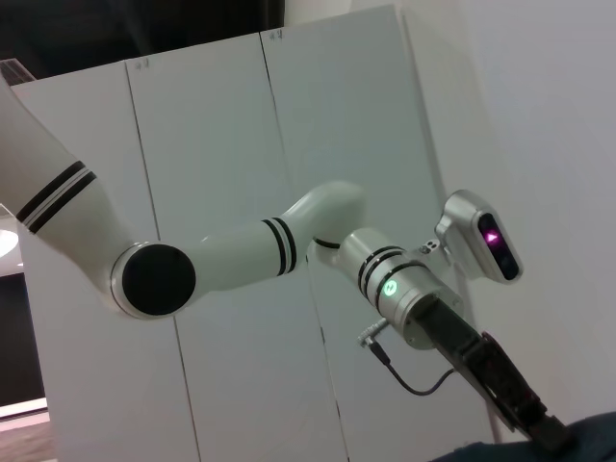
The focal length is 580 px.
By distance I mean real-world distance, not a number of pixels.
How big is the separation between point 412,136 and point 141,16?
10.690 ft

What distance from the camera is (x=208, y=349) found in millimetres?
1475

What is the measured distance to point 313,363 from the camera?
1.46 meters

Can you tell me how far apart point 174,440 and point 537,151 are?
1.09 m

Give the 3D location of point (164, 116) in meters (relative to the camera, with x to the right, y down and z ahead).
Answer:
(-0.394, -0.305, 1.532)

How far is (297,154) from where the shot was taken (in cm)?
151.0

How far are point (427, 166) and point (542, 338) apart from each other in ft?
1.89

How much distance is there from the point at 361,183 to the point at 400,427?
0.62 m

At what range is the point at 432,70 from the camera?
1352mm

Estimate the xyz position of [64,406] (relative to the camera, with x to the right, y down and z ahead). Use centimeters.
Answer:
(-62.5, 43.4, 147.3)

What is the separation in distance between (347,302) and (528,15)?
0.81 m

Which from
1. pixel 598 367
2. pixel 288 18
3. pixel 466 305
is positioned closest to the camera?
pixel 598 367

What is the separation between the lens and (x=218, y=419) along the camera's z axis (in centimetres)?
146.1

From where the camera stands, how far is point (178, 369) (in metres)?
1.47

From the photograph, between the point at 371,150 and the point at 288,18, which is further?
the point at 288,18

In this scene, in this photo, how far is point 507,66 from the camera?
991mm

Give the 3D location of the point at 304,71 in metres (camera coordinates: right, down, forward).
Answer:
(-0.026, -0.424, 1.529)

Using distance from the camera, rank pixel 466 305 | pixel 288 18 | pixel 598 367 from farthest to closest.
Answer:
pixel 288 18, pixel 466 305, pixel 598 367

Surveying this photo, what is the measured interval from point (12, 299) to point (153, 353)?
3.80 m

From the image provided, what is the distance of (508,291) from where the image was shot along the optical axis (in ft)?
3.84

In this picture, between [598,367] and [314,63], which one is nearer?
[598,367]

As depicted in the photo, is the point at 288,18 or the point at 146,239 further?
the point at 288,18

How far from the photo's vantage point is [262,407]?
1.46 metres
